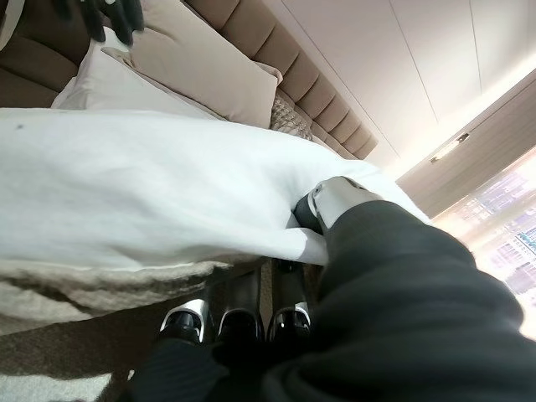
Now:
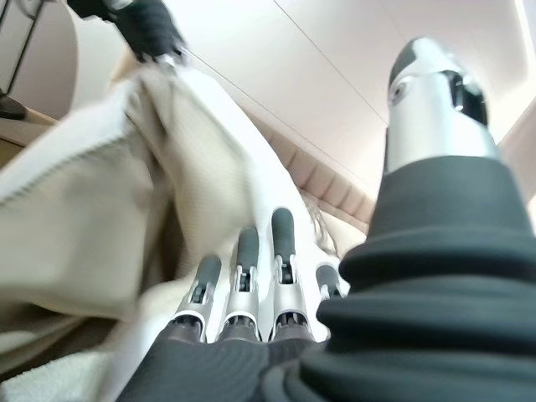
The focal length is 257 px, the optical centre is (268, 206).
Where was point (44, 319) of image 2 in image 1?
out of view
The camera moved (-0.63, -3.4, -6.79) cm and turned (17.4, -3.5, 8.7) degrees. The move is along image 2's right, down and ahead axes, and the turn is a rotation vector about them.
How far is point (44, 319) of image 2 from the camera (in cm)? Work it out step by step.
Match in image 1: out of view, so can't triangulate
Depth by eye ~ 27.0 cm
